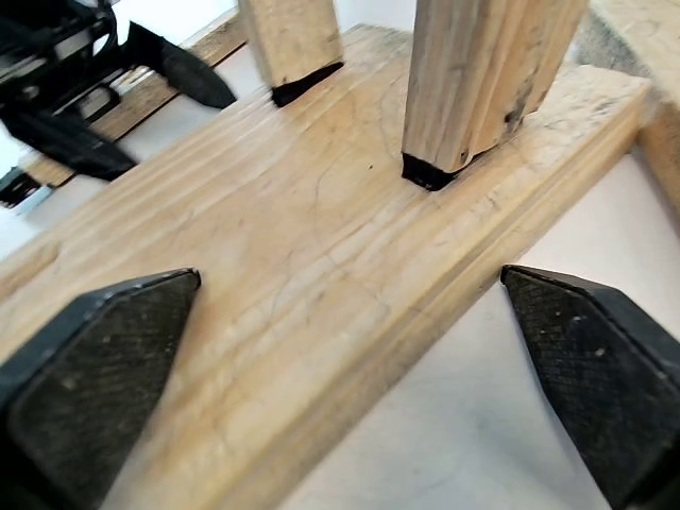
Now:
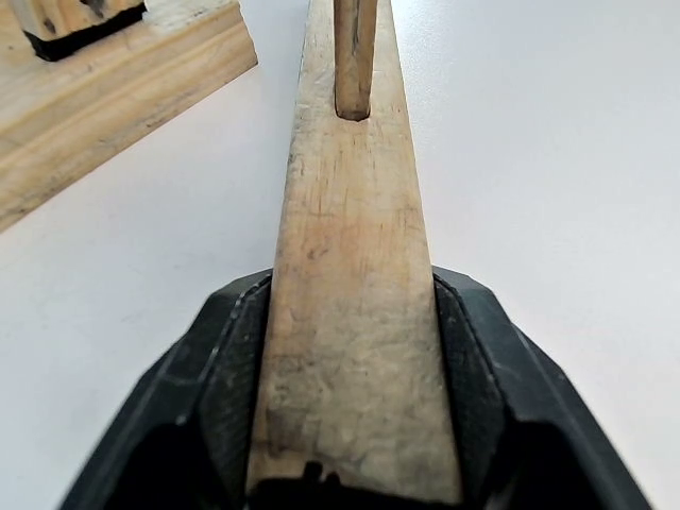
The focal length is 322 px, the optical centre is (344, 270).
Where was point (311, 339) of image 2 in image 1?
out of view
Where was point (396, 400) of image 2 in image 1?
out of view
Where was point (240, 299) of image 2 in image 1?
on the gripper
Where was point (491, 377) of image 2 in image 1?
on the gripper
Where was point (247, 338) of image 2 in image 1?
on the gripper
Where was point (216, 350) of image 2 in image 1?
on the gripper
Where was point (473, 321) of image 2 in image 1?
on the gripper
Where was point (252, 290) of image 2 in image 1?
on the gripper
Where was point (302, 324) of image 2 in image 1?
out of view
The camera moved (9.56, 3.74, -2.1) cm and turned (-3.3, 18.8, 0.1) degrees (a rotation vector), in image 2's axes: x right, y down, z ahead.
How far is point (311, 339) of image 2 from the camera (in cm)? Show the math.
Same point in image 1: out of view, so can't triangulate
Depth by eye ≈ 7.3 cm
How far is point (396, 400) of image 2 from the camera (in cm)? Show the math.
Same point in image 1: out of view, so can't triangulate
Depth by eye ≈ 6.7 cm
